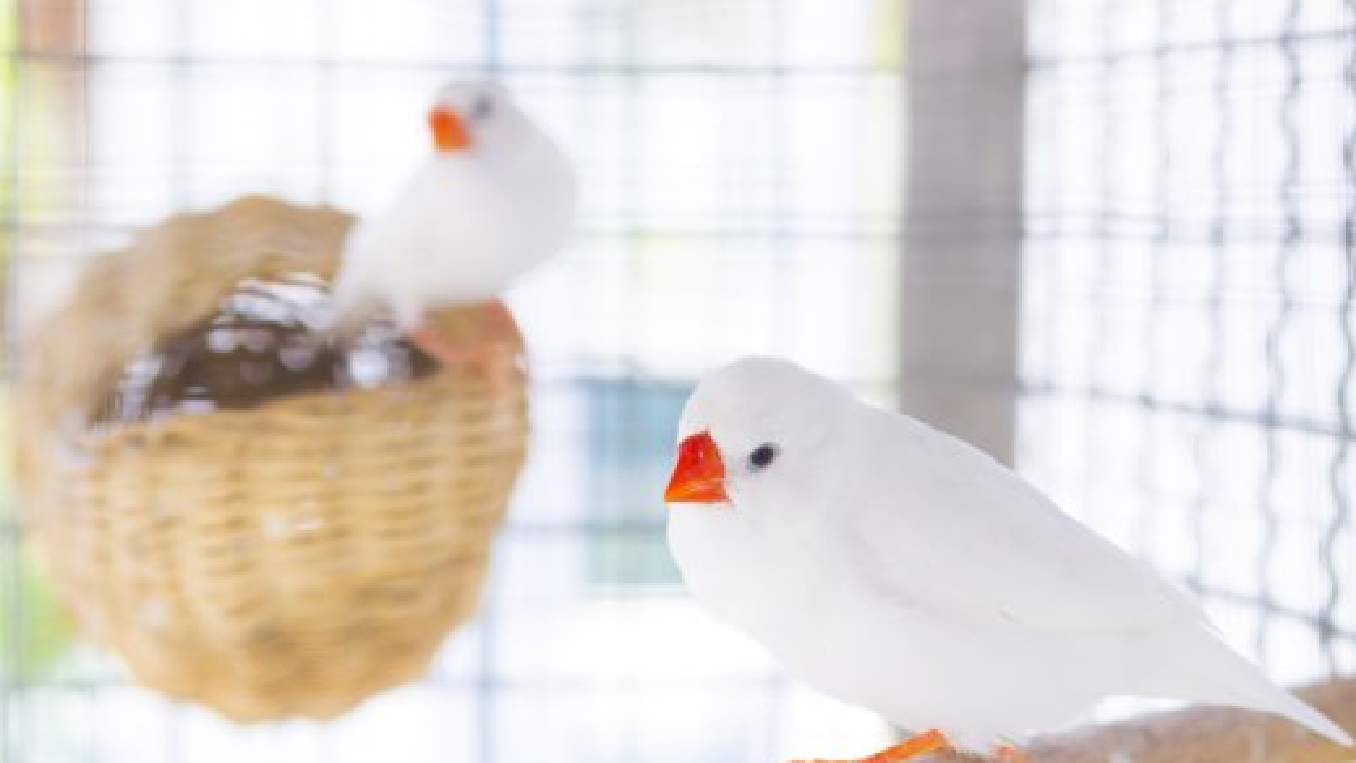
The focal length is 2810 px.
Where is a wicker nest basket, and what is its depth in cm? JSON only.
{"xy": [259, 487], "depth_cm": 60.3}
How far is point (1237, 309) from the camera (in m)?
0.680
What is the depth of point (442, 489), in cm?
62.5
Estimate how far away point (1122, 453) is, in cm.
75.2
